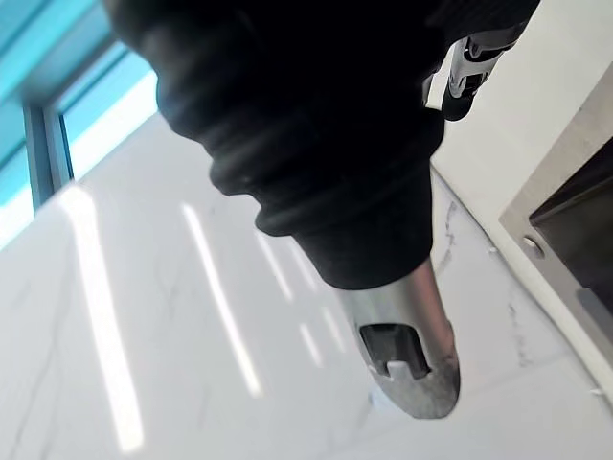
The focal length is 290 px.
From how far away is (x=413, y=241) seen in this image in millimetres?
55

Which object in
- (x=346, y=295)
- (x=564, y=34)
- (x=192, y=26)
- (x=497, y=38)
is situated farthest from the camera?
(x=564, y=34)

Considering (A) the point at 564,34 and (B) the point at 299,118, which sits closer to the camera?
(B) the point at 299,118

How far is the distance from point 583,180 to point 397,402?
0.14 m

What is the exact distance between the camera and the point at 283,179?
0.05 meters

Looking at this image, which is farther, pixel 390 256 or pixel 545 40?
pixel 545 40

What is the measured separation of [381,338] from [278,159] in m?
0.05

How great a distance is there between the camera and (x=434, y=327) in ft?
0.21

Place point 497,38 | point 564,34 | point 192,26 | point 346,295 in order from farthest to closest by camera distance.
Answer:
1. point 564,34
2. point 497,38
3. point 346,295
4. point 192,26

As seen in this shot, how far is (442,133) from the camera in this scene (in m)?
0.05

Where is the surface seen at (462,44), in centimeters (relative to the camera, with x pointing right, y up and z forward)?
(6.3, 7.6, 11.0)

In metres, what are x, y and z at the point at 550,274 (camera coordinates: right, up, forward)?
(0.176, -0.023, 0.201)

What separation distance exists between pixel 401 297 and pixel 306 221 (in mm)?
26

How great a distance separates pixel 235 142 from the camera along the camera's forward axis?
0.05 m

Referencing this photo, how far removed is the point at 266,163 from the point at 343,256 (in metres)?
0.02

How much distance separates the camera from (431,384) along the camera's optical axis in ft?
0.23

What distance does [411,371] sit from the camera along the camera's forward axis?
68 mm

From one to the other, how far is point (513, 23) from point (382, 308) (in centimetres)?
7.9

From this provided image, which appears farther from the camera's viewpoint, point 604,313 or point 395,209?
point 604,313

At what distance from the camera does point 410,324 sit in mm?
62

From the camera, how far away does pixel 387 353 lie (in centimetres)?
6.7

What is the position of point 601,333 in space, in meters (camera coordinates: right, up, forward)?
(0.189, -0.057, 0.176)
